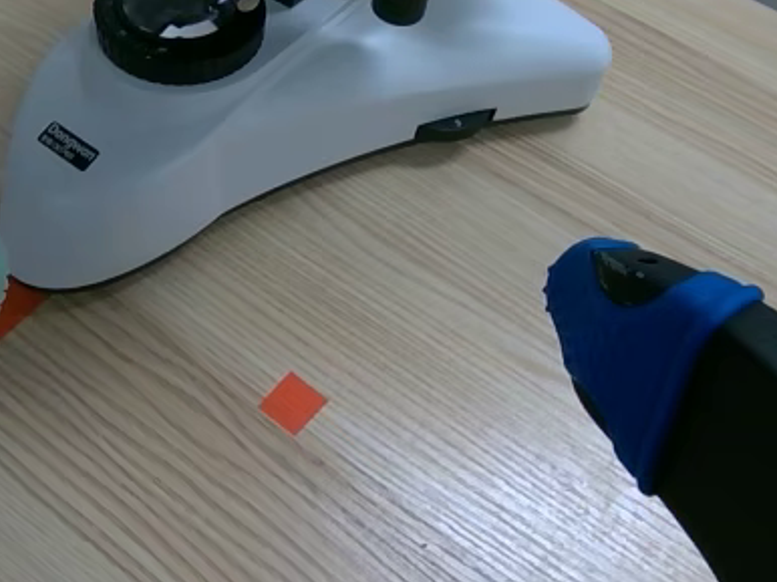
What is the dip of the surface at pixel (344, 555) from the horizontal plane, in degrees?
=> 0
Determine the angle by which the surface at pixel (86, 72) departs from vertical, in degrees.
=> 61
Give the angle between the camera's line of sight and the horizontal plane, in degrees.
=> 58
